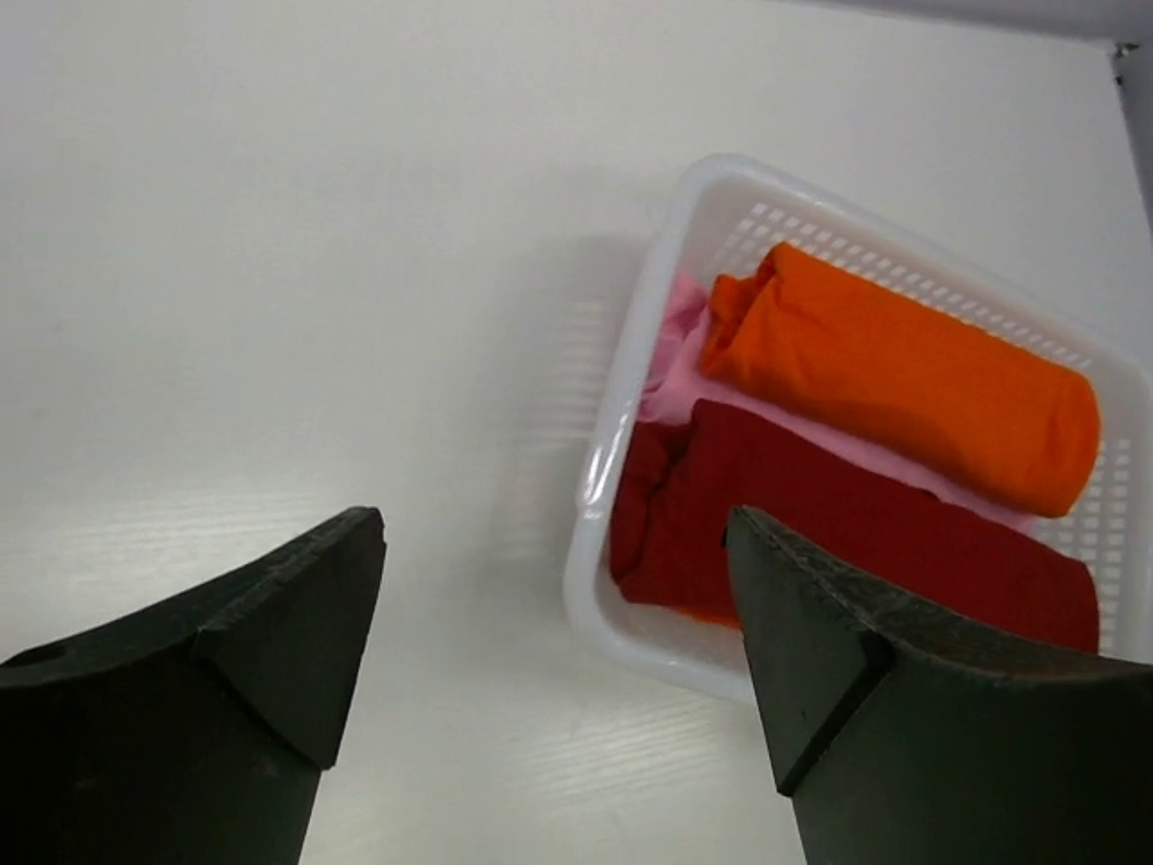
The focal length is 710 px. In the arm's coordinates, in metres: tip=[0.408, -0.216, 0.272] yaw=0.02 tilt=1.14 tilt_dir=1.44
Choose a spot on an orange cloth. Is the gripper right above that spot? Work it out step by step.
Orange cloth: at (815, 341)
Where the gripper would land: (430, 571)
Error right in the picture ≈ 0.186 m
Error up in the picture ≈ 0.115 m
Picture right, in the arm's axes = (cos(yaw), sin(yaw)) = (cos(0.02), sin(0.02)) = (1.000, 0.020)
Picture up, in the arm's axes = (-sin(yaw), cos(yaw)) = (-0.020, 1.000)
Move = error right × picture right + error up × picture up = 0.186 × (1.000, 0.020) + 0.115 × (-0.020, 1.000) = (0.184, 0.119) m
New position = tip + move = (0.408, -0.216) + (0.184, 0.119) = (0.592, -0.097) m
Distance to move = √(0.184² + 0.119²) = 0.219 m
Lined up (within 0.02 m)? 0.219 ≥ 0.02, so no
